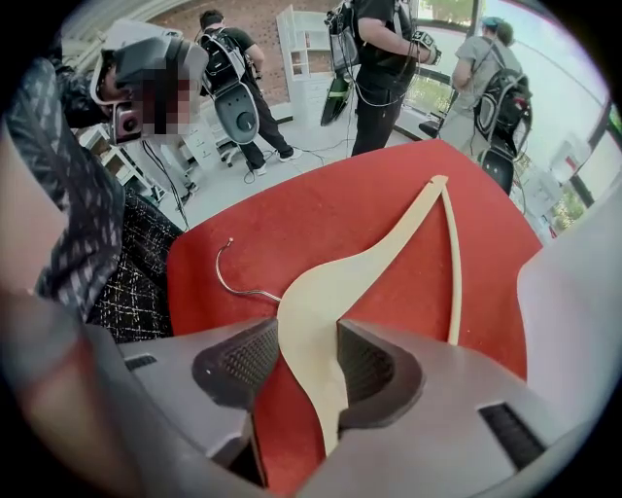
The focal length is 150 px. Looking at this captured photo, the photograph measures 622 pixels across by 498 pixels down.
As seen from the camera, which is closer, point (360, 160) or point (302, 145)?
point (360, 160)

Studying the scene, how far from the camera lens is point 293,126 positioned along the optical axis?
2179 mm

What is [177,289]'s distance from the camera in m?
0.140

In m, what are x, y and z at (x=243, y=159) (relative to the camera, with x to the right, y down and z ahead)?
(-0.950, -1.246, 1.801)

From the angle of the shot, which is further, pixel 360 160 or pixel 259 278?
pixel 360 160

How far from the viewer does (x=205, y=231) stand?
0.558 ft

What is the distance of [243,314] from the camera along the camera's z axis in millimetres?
124

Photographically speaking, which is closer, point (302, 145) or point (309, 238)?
point (309, 238)

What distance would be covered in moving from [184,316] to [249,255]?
106mm

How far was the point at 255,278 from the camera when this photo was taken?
5.43 inches

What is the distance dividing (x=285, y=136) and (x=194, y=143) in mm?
1343

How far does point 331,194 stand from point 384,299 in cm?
13.2

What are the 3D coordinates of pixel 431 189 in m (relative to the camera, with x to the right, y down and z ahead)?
(0.167, -0.080, 0.163)

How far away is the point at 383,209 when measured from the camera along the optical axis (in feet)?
0.526

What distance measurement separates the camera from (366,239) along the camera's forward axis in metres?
0.145

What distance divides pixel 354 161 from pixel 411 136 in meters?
2.753

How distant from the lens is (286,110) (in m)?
2.166
